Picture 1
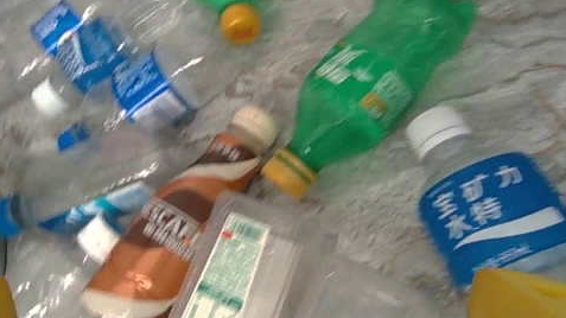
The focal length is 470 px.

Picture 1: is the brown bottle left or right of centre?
left
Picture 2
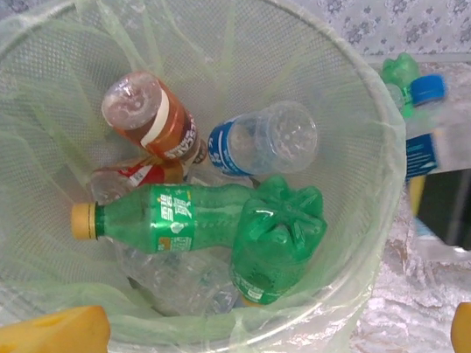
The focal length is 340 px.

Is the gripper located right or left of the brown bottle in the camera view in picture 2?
right
